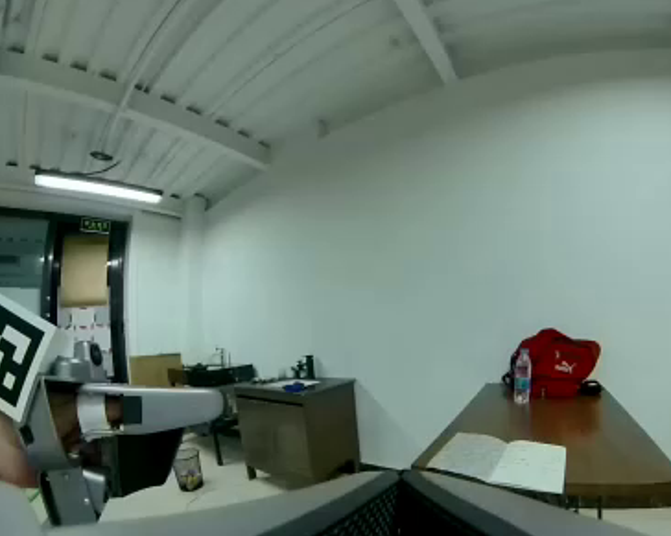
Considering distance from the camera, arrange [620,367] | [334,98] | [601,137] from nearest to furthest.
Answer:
1. [620,367]
2. [601,137]
3. [334,98]

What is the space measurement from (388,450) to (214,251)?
2826 millimetres

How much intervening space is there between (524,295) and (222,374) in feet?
7.882

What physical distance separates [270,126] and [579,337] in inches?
113.69

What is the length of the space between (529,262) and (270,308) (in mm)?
2045

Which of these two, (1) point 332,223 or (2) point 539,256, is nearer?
(2) point 539,256

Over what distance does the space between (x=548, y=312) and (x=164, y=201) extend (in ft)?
13.780

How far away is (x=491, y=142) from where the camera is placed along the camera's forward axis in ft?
4.871

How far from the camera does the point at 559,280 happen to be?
3.647 ft

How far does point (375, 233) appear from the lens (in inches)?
74.33

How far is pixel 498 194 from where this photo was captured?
1.404 meters

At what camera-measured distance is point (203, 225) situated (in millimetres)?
3643

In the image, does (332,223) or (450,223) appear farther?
(332,223)

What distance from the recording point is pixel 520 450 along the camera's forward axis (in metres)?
0.460

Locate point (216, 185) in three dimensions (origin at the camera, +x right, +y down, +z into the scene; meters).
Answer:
(-1.440, -1.024, 3.474)

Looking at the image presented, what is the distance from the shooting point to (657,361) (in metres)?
0.707

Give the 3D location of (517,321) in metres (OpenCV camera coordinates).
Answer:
(0.921, 0.240, 1.210)

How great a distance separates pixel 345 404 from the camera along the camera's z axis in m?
1.694

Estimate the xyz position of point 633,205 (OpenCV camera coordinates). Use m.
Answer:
(1.416, -0.428, 0.929)

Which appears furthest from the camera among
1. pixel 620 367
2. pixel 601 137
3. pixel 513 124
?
pixel 513 124

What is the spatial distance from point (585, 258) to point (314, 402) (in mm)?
1681

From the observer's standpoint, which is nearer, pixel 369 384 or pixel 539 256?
pixel 539 256

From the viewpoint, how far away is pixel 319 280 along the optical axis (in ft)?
7.017
